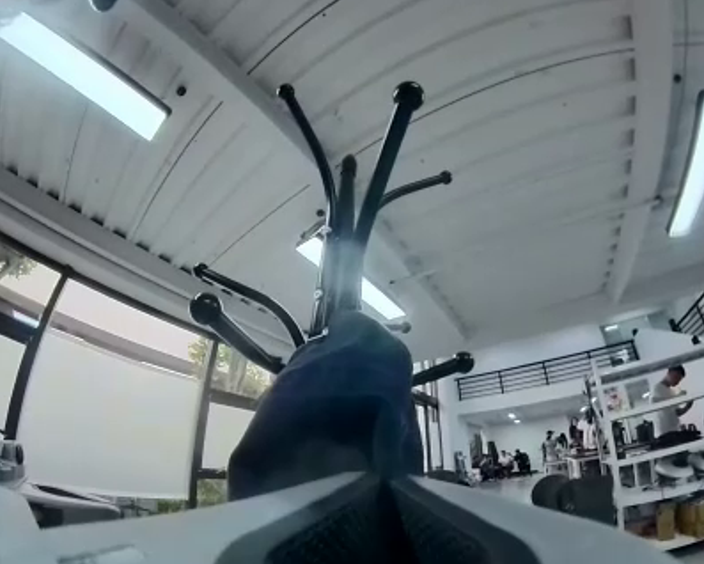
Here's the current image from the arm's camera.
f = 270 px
Give the 3D distance separating the spot at (571, 442) and the spot at (532, 171). Round it. Reply in plain English.
Close to 4.8 m.
Camera-wise, the spot at (499, 305) or the spot at (532, 171), which is closer? Reply in plain English.
The spot at (532, 171) is in front.
I want to know how far the spot at (610, 344) is from the spot at (224, 132). Round it. Reply in plain English.
About 7.7 m apart.
Report the depth value at the spot at (224, 132). Round it. Reply in plain English.
1.5 m or so.
In this photo, does the spot at (554, 401) lie less than 10 m from the point the shot was taken from? Return a boolean.
true
